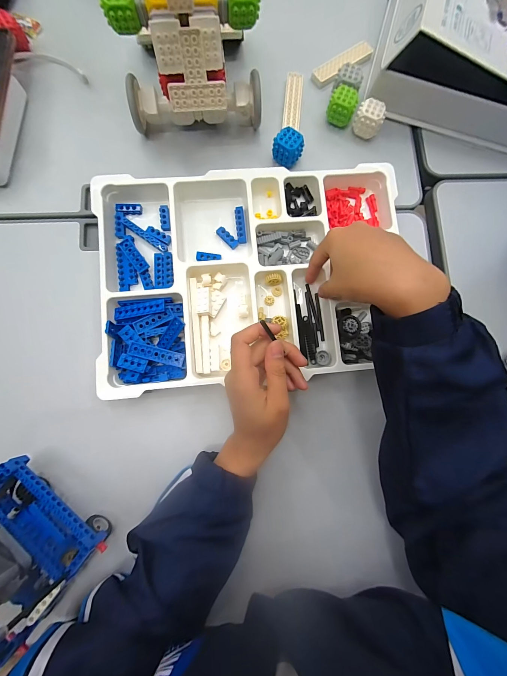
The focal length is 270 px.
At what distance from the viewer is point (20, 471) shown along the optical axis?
11.07 inches

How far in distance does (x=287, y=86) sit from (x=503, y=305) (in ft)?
1.456

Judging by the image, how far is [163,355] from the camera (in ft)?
1.049

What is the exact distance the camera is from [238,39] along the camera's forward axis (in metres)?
0.396

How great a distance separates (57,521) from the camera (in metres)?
0.282

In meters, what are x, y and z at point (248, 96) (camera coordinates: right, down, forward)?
(-0.007, -0.306, 0.345)

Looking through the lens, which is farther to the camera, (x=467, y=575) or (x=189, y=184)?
(x=189, y=184)

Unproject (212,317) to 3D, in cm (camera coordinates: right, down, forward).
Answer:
(-5.2, -2.6, 33.9)

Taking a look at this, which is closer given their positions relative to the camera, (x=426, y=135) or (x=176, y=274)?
(x=176, y=274)

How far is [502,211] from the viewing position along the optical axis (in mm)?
424

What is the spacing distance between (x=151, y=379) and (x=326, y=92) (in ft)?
1.572

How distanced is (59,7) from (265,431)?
25.83 inches

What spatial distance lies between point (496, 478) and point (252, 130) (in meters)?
0.487

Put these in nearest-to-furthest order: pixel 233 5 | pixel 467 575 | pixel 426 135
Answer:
pixel 467 575
pixel 233 5
pixel 426 135

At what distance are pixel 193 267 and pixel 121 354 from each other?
0.439 ft

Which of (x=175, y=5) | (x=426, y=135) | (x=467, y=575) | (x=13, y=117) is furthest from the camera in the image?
(x=426, y=135)

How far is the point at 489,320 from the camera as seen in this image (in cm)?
40.5

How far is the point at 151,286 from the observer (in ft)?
1.117

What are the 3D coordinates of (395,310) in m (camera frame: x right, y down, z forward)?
(0.110, -0.021, 0.210)

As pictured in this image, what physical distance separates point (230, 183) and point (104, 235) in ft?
0.548

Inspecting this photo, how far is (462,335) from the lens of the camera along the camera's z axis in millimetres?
212

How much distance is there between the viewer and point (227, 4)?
27.2 cm
